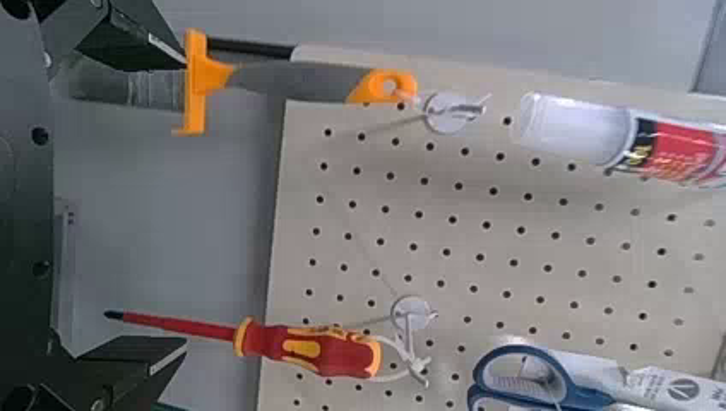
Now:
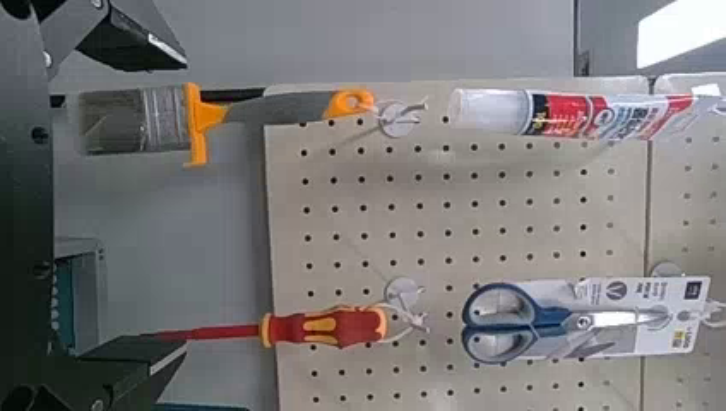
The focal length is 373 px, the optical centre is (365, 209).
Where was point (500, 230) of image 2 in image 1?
[545, 267]
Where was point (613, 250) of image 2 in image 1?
[684, 321]
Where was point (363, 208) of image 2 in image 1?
[386, 209]
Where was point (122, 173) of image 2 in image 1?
[130, 119]
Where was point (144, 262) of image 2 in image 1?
[142, 219]
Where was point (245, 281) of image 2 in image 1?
[244, 261]
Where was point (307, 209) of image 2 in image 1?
[320, 198]
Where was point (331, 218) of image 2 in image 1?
[346, 214]
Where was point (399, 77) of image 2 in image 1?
[461, 58]
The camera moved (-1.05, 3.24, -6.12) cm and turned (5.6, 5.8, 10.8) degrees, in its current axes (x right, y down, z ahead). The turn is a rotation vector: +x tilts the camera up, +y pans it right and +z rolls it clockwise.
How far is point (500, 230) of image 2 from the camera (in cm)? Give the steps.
Match in image 1: (545, 267)
Lens distortion: small
Without the rotation = (545, 267) rotated by (-5.6, -5.8, -10.8) degrees = (514, 271)
Parallax in y = 271 − 230 = 41 px
Pixels from centre = 271 − 209 = 62 px
Depth = (focal length × move down − pixels from centre × move ahead) / parallax = (373 × 3.24 − 62 × (-6.12)) / 41 = (1208.52 − (-379.44)) / 41 = 1587.96 / 41 = 38.7 cm
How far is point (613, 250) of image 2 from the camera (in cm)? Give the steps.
Match in image 1: (684, 321)
Lens distortion: small
Without the rotation = (684, 321) rotated by (-5.6, -5.8, -10.8) degrees = (648, 295)
Parallax in y = 295 − 250 = 45 px
Pixels from centre = 295 − 209 = 86 px
Depth = (focal length × move down − pixels from centre × move ahead) / parallax = (373 × 3.24 − 86 × (-6.12)) / 45 = (1208.52 − (-526.32)) / 45 = 1734.84 / 45 = 38.6 cm
